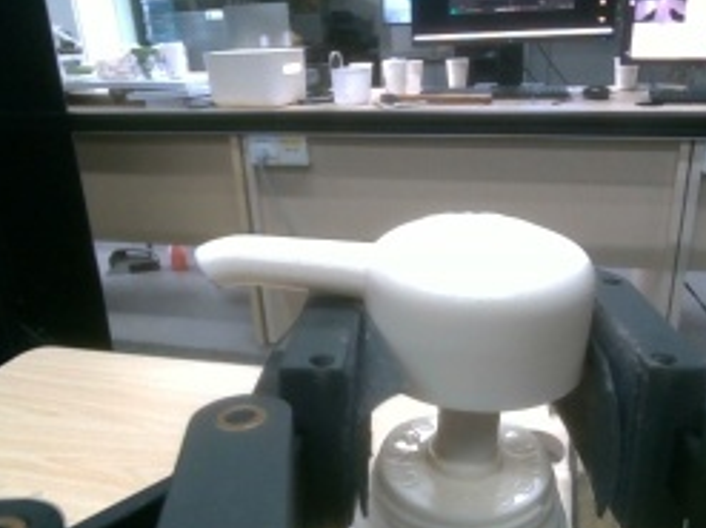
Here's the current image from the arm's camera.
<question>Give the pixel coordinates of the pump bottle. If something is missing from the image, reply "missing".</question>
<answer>(464, 295)</answer>
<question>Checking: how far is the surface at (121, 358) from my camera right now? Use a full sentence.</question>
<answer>The surface at (121, 358) lies at roughly 67 cm from the camera.</answer>
